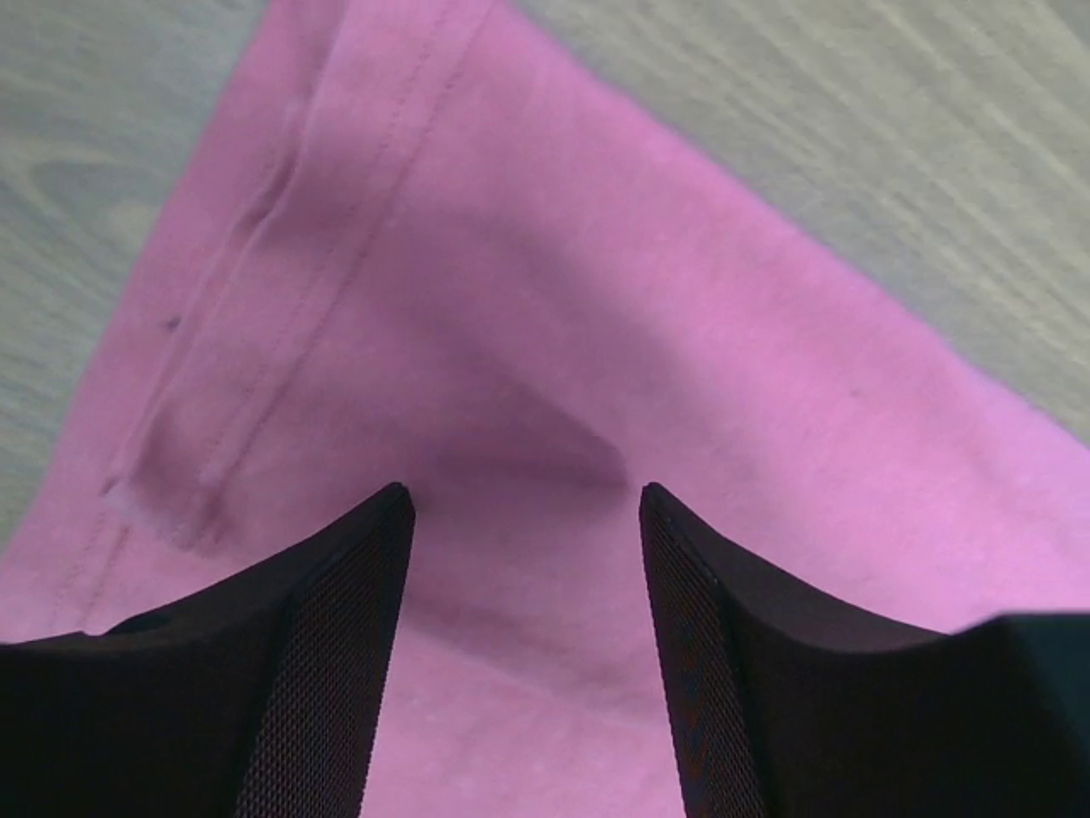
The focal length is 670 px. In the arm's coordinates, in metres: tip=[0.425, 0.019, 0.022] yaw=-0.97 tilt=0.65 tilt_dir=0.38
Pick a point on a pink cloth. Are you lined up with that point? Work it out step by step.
Pink cloth: at (433, 268)
Spot straight below the gripper: (518, 475)
Error right in the image ≈ -0.018 m
Error up in the image ≈ 0.048 m
Image right, in the arm's axes = (cos(yaw), sin(yaw)) = (cos(-0.97), sin(-0.97)) = (0.565, -0.825)
Image up, in the arm's axes = (-sin(yaw), cos(yaw)) = (0.825, 0.565)
Move = error right × image right + error up × image up = -0.018 × (0.565, -0.825) + 0.048 × (0.825, 0.565) = (0.029, 0.042) m
Target = tip + move = (0.425, 0.019) + (0.029, 0.042) = (0.454, 0.061) m
Distance to move = √(0.029² + 0.042²) = 0.051 m
Lined up (within 0.02 m)? 0.051 ≥ 0.02, so no
